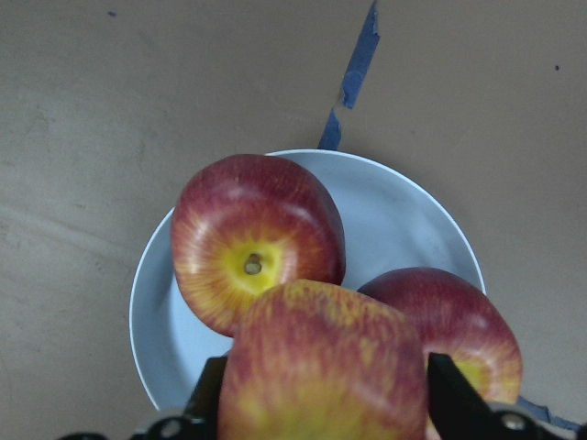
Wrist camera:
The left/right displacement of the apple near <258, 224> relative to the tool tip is 2.6 cm to the left.
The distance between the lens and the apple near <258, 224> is 15.7 cm.
